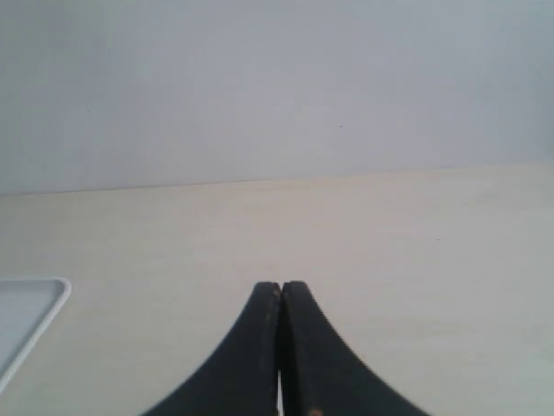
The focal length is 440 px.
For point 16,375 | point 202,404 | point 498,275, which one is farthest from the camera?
point 498,275

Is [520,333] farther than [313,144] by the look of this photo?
No

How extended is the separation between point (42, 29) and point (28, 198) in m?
0.25

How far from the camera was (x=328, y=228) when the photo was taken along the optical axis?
1.811 ft

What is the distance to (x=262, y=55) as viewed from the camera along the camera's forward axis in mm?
587

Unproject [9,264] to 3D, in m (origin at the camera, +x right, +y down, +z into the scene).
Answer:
(-0.307, 0.064, 0.522)

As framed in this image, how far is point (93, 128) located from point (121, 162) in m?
0.06

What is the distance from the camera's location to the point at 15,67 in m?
0.60

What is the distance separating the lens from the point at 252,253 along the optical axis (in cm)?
51.9

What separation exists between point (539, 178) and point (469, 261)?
10.05 inches

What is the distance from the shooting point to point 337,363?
0.08 m

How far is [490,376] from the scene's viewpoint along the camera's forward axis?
0.35m

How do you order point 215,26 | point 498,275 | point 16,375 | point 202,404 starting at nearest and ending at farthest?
point 202,404 < point 16,375 < point 498,275 < point 215,26

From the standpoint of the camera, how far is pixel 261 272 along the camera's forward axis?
0.49m

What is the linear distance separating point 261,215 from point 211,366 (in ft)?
1.70

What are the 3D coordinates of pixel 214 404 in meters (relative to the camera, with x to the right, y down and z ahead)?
(-0.009, 0.028, 0.066)

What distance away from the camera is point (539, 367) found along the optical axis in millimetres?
356

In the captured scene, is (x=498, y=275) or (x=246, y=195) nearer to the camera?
(x=498, y=275)

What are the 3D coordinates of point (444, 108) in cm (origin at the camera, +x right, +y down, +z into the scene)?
(23.6, -14.0, 62.3)

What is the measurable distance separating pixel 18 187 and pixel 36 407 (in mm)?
441

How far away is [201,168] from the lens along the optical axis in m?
0.67

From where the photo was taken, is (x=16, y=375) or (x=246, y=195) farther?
(x=246, y=195)

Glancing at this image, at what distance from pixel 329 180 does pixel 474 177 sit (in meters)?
0.21
